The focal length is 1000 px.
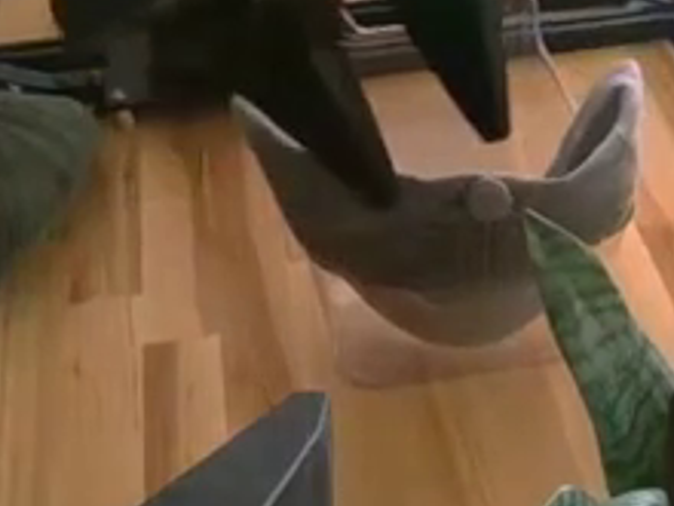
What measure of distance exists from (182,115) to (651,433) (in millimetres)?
485

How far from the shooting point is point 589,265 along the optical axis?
13.58 inches

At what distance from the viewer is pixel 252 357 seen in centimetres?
57.8

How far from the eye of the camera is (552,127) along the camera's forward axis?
0.701 m

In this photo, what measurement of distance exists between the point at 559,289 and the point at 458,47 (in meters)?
0.091

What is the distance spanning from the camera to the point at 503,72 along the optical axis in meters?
0.336

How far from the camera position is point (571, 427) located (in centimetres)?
52.7

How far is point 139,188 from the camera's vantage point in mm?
684

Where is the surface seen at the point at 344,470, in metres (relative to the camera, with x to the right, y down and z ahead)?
(0.005, 0.114, 0.519)

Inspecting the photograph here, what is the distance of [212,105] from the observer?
74.5 centimetres

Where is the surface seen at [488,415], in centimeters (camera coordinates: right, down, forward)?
(8.4, 8.9, 53.6)

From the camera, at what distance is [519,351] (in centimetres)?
56.4

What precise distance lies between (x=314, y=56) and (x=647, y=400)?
169 mm

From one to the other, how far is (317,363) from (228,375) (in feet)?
0.166

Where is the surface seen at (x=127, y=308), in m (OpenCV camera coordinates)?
(-0.125, 0.033, 0.610)

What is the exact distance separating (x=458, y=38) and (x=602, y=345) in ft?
0.386

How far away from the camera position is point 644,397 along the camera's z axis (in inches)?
13.43

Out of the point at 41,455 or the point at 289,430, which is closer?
the point at 289,430

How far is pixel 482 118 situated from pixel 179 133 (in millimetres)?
416
